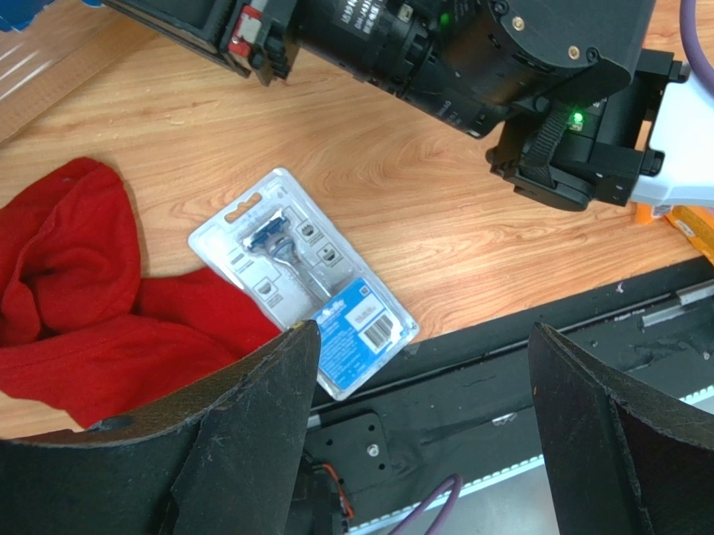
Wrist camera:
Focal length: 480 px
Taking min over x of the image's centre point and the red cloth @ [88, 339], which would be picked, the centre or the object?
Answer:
the object
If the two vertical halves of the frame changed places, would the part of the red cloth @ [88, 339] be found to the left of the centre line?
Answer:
no
